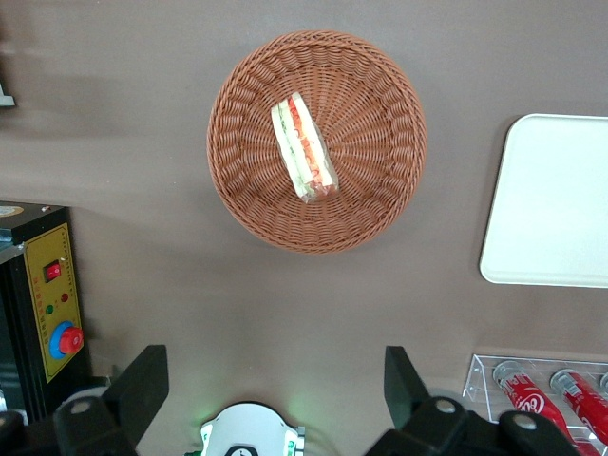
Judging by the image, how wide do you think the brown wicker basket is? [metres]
0.290m

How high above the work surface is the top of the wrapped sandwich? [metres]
0.131m

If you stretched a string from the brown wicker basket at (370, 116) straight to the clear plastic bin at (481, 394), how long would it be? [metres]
0.551m

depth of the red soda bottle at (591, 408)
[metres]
0.582m

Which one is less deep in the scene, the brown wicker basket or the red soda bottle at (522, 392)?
The brown wicker basket

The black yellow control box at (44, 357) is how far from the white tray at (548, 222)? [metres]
0.794m

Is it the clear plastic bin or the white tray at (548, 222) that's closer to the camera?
The white tray

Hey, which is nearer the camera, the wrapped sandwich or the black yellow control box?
The wrapped sandwich

